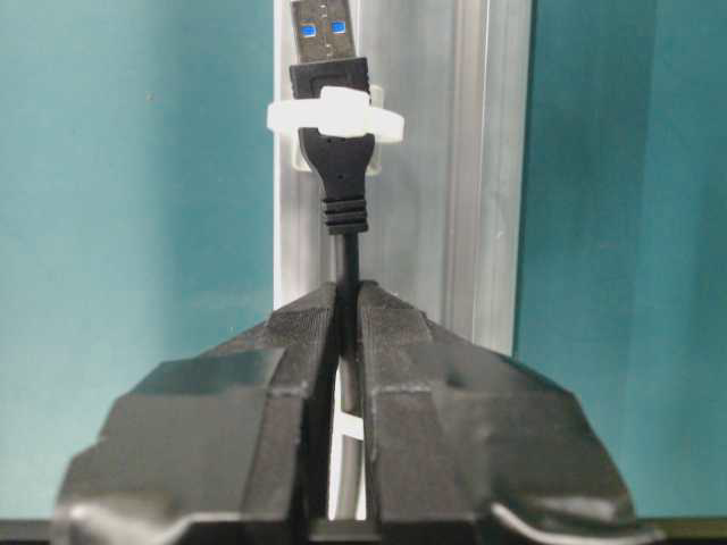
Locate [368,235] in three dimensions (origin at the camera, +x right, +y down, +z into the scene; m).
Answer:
(0.002, -0.012, 0.183)

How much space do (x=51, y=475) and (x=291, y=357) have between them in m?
0.138

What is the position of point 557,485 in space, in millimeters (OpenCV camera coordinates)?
(21, 21, 77)

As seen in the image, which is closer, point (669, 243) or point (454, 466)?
point (454, 466)

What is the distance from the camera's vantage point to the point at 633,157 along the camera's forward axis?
0.677ft

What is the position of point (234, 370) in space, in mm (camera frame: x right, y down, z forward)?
(-17, 12, 98)

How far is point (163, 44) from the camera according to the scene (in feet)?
0.632

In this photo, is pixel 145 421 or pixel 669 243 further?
pixel 669 243

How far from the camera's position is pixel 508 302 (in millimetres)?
186

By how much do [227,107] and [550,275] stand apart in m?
0.101

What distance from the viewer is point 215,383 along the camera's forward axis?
9.3 cm

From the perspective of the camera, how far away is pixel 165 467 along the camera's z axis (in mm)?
78

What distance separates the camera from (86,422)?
208 millimetres

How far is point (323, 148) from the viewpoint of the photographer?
0.135 m

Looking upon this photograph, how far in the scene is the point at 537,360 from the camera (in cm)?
21.5

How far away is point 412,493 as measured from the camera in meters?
0.077

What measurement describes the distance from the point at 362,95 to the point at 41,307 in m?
0.118

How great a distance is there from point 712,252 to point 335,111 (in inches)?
5.36

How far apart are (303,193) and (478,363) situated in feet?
0.340

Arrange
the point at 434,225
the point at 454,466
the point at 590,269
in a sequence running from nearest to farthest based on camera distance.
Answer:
the point at 454,466 < the point at 434,225 < the point at 590,269

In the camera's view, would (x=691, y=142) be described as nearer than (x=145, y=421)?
No

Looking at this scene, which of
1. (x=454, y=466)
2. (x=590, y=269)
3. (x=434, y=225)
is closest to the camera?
(x=454, y=466)

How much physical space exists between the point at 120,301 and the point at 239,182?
0.152ft
